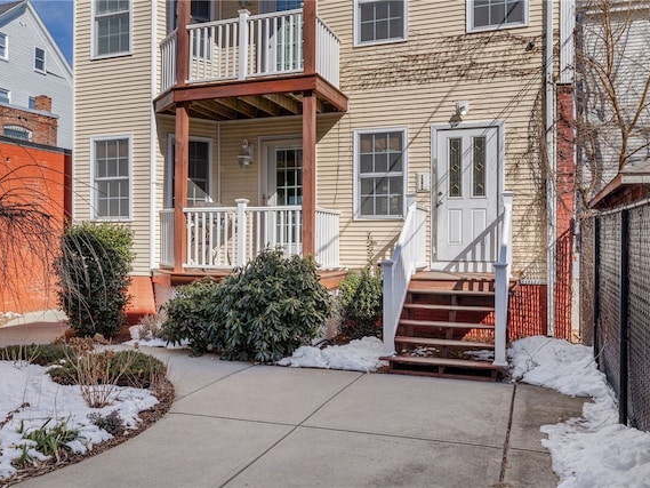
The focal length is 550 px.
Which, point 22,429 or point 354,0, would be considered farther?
point 354,0

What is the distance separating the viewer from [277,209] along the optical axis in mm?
8487

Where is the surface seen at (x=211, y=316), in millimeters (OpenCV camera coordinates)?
(-1469, 935, 7146)

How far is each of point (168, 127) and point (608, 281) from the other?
799 centimetres

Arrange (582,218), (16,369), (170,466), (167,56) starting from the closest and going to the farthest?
(170,466)
(16,369)
(582,218)
(167,56)

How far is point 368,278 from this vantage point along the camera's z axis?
8.55m

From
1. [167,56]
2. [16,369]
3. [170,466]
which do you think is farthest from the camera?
[167,56]

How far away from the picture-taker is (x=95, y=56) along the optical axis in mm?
10694

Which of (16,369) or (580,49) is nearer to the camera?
(16,369)

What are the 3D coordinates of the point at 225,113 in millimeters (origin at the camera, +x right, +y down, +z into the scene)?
(-1818, -2381, 10065)

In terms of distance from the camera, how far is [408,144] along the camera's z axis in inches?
363

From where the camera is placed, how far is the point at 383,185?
941 centimetres

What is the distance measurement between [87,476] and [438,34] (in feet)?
27.0

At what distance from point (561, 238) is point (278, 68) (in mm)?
5499

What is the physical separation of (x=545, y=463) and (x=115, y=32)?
1038 centimetres

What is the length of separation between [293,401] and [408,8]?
7062mm

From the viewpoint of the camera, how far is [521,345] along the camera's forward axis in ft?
24.5

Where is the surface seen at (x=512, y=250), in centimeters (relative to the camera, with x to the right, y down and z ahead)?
(293, 11, 865)

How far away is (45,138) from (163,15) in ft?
29.8

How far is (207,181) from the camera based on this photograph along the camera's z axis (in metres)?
10.5

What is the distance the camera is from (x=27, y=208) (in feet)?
13.7

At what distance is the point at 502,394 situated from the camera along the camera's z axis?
18.0 feet

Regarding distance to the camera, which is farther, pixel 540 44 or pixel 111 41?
pixel 111 41
